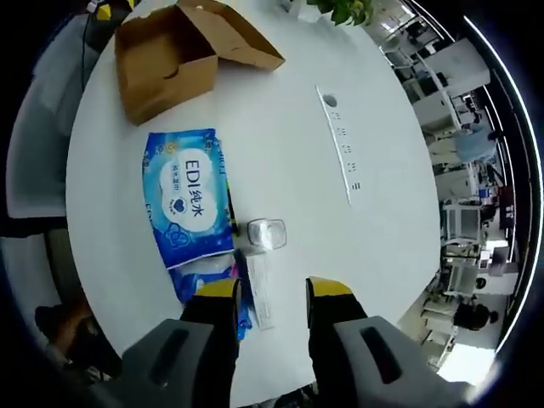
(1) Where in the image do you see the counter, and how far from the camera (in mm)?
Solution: (289, 170), 306 millimetres
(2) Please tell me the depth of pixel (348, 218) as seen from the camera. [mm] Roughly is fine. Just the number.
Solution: 340
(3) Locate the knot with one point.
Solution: knot not found
